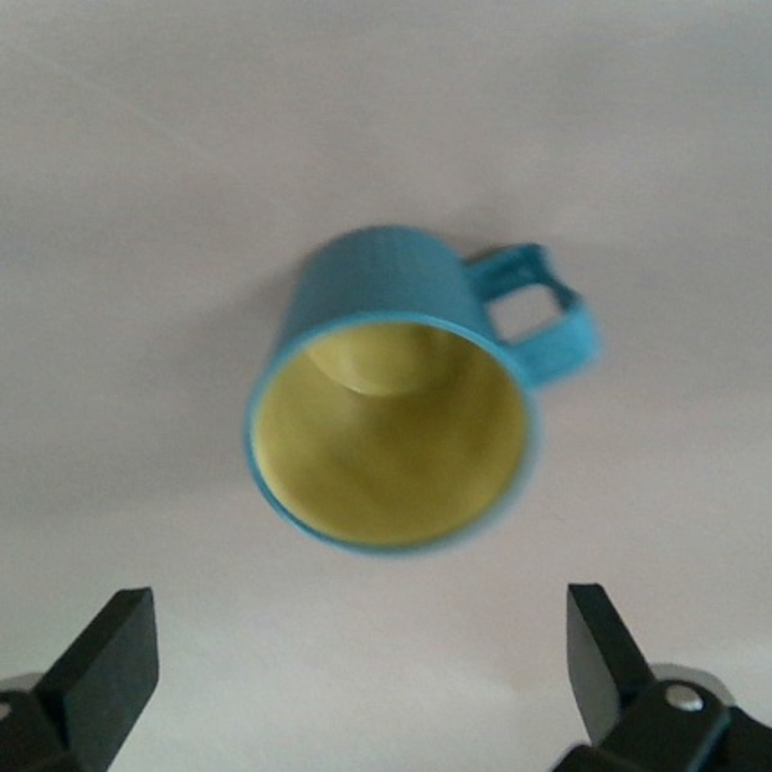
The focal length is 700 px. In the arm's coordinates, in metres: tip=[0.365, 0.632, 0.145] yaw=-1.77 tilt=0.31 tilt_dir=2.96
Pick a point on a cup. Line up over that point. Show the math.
Cup: at (394, 414)
Going straight down, the gripper lands at: (374, 361)
Offset right in the picture: about 0.008 m
Offset up in the picture: about -0.018 m
Picture right, in the arm's axes = (cos(yaw), sin(yaw)) = (cos(-1.77), sin(-1.77)) = (-0.198, -0.980)
Picture up, in the arm's axes = (-sin(yaw), cos(yaw)) = (0.980, -0.198)
Move = offset right * picture right + offset up * picture up = 0.008 * (-0.198, -0.980) + (-0.018) * (0.980, -0.198) = (-0.019, -0.004) m
Target = tip + move = (0.365, 0.632) + (-0.019, -0.004) = (0.346, 0.628) m
Distance to move = sqrt((-0.019)^2 + (-0.004)^2) = 0.019 m
Lined up before moving (within 0.02 m)? 0.019 < 0.02, so yes
